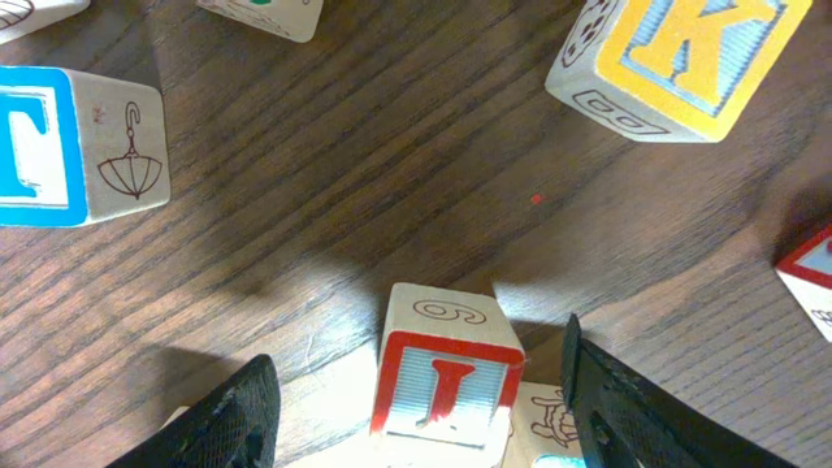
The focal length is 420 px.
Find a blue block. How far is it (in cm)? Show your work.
Pixel: (52, 144)
Opposite edges: (85, 73), (85, 225)
Apparent size = 225 - 73 = 152 px
True size ≈ 3.0 cm
Distance = focal length * true size / apparent size = 420 * 3.0 / 152 = 8.3 cm
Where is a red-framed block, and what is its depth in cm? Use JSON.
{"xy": [442, 378], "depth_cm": 9.1}
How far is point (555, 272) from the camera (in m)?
0.118
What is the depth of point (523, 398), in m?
0.117
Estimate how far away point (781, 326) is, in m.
0.122
